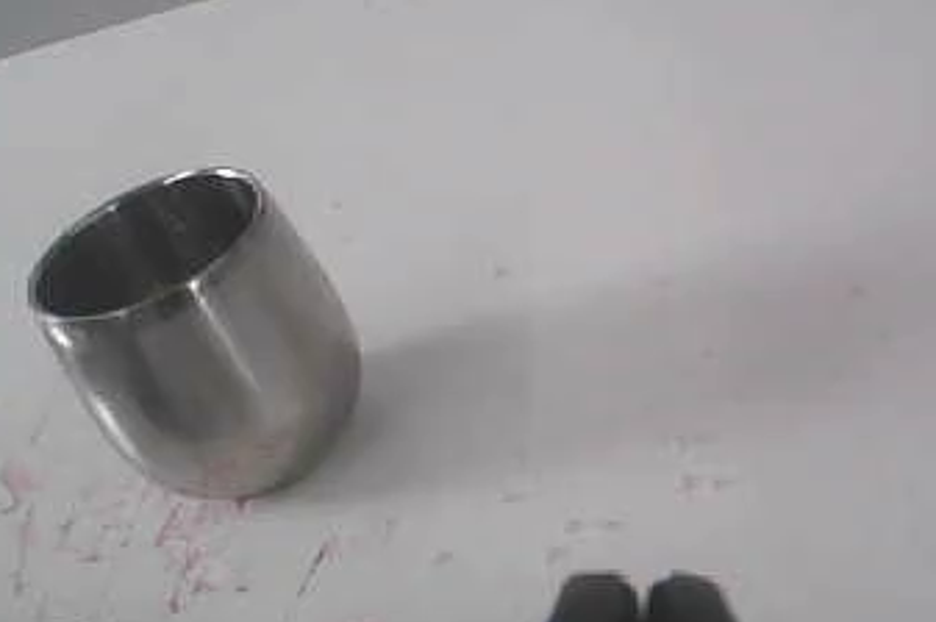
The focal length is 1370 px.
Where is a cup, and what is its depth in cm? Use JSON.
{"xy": [195, 326], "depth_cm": 36.2}
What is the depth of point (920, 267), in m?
0.414
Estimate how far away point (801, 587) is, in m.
0.329
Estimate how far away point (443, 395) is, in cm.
42.3
